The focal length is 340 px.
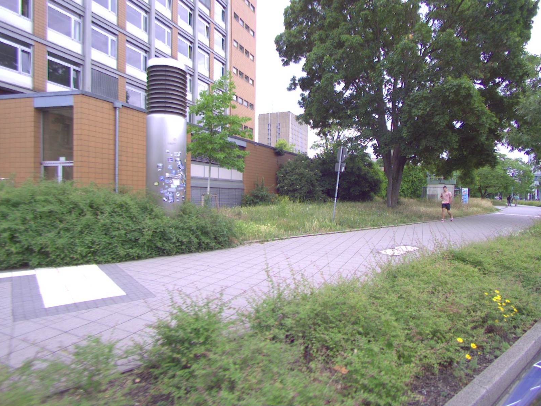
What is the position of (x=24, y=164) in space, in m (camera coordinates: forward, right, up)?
(14.09, -10.23, 1.54)

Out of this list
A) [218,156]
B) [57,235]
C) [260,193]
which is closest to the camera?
[57,235]

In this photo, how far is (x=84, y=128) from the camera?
43.6ft

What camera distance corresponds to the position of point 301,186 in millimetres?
27696

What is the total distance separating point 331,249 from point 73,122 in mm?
11226

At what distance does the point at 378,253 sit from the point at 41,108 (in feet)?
47.1

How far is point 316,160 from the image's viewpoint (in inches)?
1236

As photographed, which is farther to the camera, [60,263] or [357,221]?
[357,221]

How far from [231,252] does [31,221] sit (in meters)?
3.79

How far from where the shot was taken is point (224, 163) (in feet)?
39.2

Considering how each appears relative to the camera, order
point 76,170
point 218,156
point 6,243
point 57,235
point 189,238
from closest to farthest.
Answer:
point 6,243 → point 57,235 → point 189,238 → point 218,156 → point 76,170

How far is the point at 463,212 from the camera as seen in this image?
21.8 metres

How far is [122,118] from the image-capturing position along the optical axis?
14757 mm

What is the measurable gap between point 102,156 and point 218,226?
8543mm

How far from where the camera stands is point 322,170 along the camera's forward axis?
105ft

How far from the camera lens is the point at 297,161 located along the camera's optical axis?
1128 inches

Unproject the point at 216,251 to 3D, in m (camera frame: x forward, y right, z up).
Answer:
(7.63, -1.22, -1.05)

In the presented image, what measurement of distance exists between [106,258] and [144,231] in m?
0.82

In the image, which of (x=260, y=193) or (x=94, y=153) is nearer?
(x=94, y=153)

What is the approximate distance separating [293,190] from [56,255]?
22.6 metres

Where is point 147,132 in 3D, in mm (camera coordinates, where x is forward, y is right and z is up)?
(7833, -2861, 1585)

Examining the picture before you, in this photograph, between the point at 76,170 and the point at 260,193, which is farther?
the point at 260,193

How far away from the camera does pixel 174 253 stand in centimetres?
714
